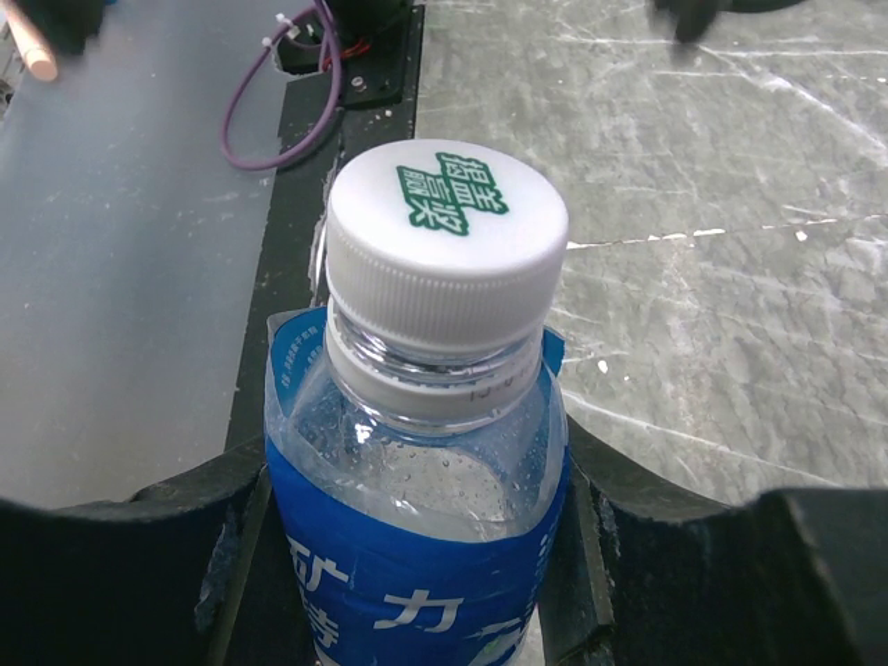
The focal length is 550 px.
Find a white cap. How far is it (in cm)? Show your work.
Location: (448, 232)
Opposite edges: (328, 237), (563, 257)
Span in pixels = sqrt((563 - 328)**2 + (257 - 237)**2) = 236 px
Physical span ~ 2.7 cm
Distance from the camera = focal length * physical span / span in pixels = 550 * 2.7 / 236 = 6.3 cm
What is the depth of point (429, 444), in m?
0.076
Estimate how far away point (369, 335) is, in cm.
6.5
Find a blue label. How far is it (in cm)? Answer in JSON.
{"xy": [393, 595], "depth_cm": 7.9}
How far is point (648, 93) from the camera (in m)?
0.394
